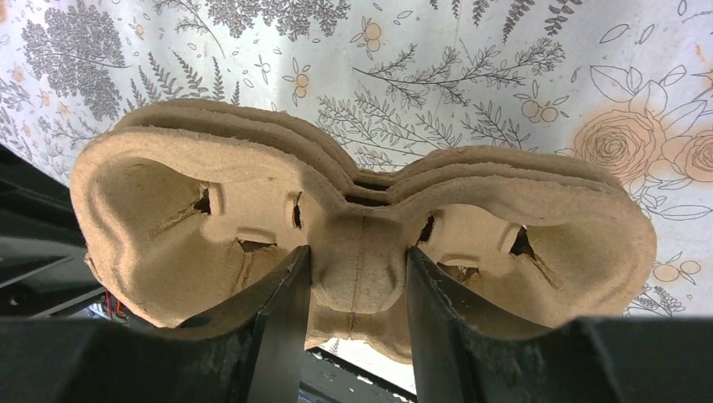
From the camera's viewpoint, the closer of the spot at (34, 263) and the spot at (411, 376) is the spot at (34, 263).
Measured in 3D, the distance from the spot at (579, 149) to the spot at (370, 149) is 5.0in.
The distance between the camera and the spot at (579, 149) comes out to 7.9in.
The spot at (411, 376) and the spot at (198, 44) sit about 12.6in from each other.
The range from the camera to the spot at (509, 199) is 4.6in.
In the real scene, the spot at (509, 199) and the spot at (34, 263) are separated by 7.9in, point to point.
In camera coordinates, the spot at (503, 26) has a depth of 7.7in.
